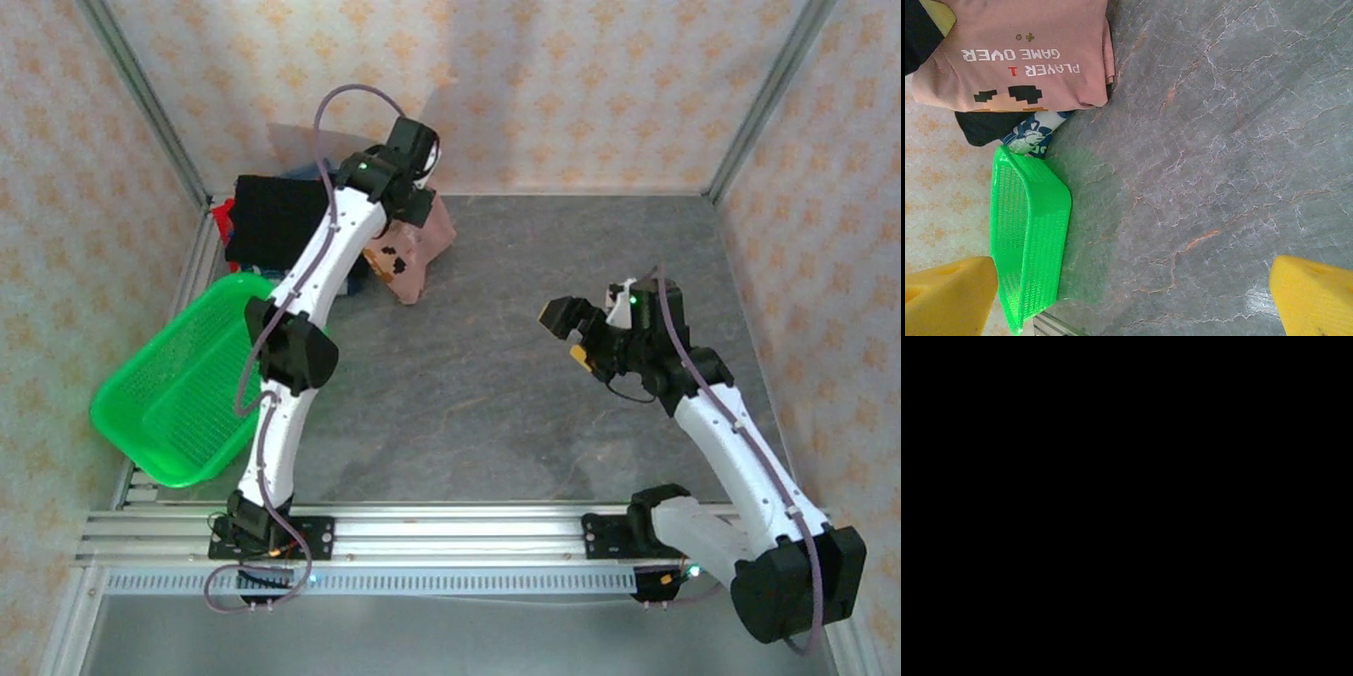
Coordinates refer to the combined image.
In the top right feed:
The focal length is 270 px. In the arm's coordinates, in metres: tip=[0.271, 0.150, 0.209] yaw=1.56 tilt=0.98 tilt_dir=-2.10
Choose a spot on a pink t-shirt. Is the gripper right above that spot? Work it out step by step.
Pink t-shirt: at (1025, 56)
Going straight down, the gripper lands at: (1330, 206)
Offset right in the picture ~ -0.296 m
Offset up in the picture ~ 0.169 m
Picture right, in the arm's axes = (cos(yaw), sin(yaw)) = (cos(1.56), sin(1.56)) = (0.011, 1.000)
Picture up, in the arm's axes = (-sin(yaw), cos(yaw)) = (-1.000, 0.011)
Move = offset right * picture right + offset up * picture up = -0.296 * (0.011, 1.000) + 0.169 * (-1.000, 0.011) = (-0.172, -0.294) m
Goal = tip + move = (0.271, 0.150) + (-0.172, -0.294) = (0.099, -0.144) m
Length of the move = sqrt((-0.172)**2 + (-0.294)**2) = 0.341 m
Lined up (within 0.02 m)? 0.341 >= 0.02, so no
